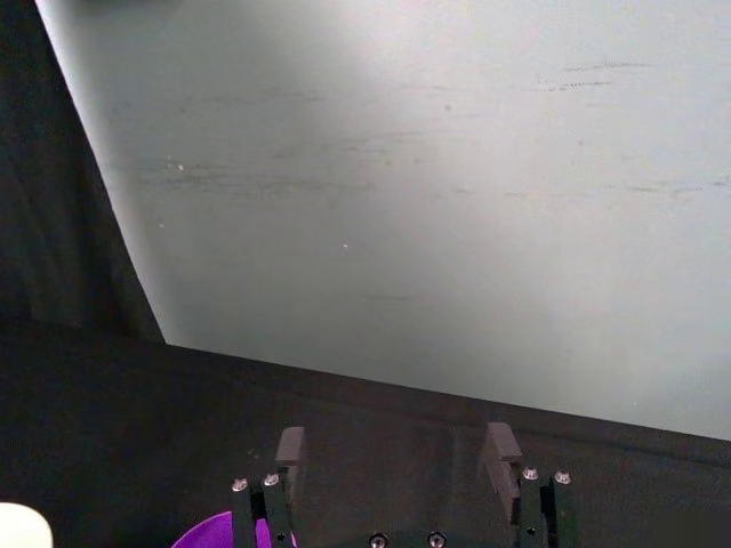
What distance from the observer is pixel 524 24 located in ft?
1.80

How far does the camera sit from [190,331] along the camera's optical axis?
1007 millimetres

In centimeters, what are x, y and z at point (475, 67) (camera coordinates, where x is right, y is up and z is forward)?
(14.5, 27.1, 58.6)

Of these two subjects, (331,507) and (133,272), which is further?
(133,272)

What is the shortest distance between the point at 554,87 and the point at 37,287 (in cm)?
94.4

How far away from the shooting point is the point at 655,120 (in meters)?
0.54

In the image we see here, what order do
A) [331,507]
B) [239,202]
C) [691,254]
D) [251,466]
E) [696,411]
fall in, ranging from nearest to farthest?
1. [331,507]
2. [251,466]
3. [691,254]
4. [696,411]
5. [239,202]

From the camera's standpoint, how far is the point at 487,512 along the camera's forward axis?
1.032 ft

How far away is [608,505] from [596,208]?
0.41 metres

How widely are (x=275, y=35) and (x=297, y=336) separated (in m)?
0.53

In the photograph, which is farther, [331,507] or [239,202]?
[239,202]

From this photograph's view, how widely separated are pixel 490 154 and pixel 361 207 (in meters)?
0.21

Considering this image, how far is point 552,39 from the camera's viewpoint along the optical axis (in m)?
0.54

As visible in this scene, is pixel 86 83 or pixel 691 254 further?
pixel 86 83

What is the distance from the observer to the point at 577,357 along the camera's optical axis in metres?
0.69

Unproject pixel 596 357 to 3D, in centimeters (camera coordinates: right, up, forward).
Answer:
(35.2, -12.7, 67.9)

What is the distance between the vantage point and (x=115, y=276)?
85.5 cm

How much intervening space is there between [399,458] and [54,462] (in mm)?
307

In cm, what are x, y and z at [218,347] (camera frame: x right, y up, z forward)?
(-32.2, -16.1, 99.0)

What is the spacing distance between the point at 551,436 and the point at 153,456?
341 mm

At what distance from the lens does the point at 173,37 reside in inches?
29.19

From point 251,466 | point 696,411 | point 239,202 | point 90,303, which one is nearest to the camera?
point 251,466

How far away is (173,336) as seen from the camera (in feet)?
3.39
